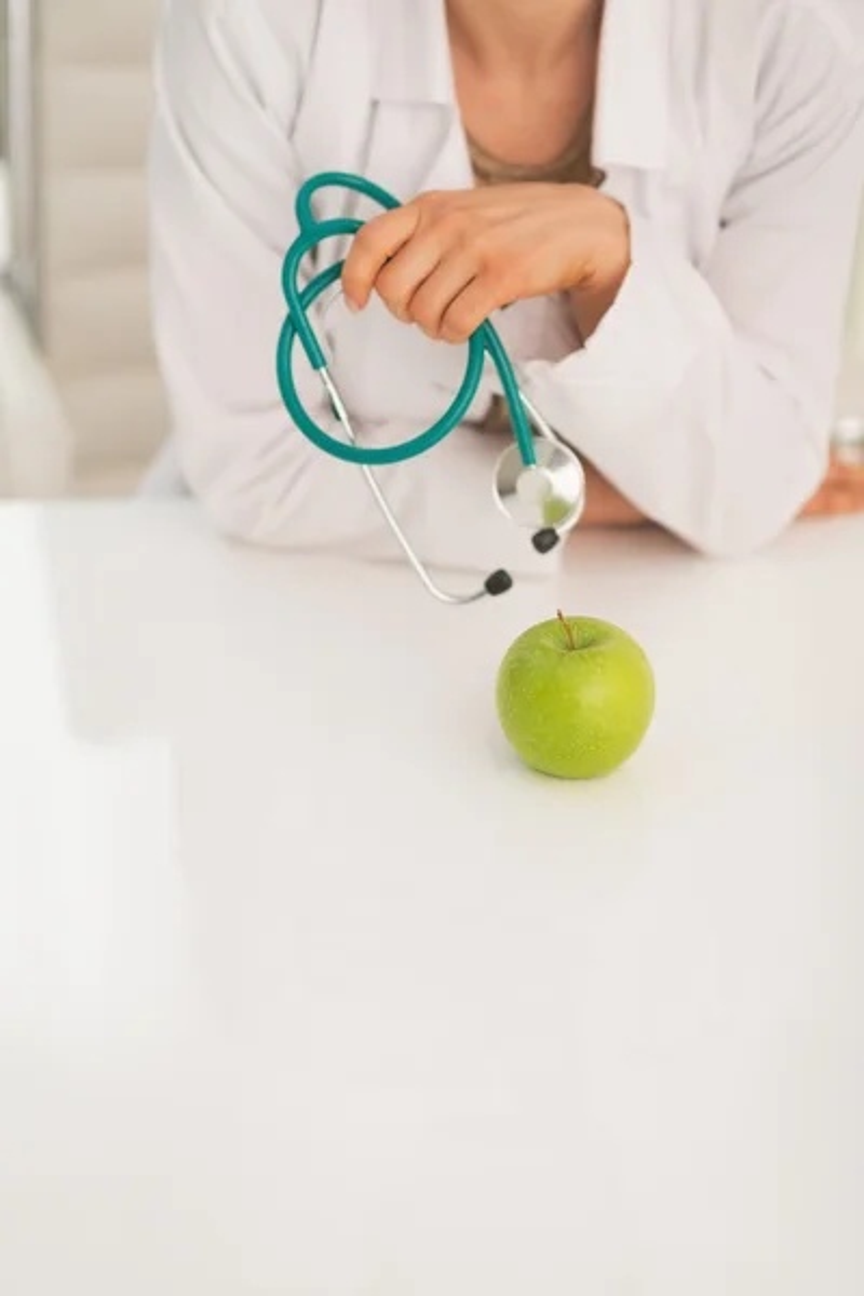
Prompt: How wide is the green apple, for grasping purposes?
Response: 0.07 m

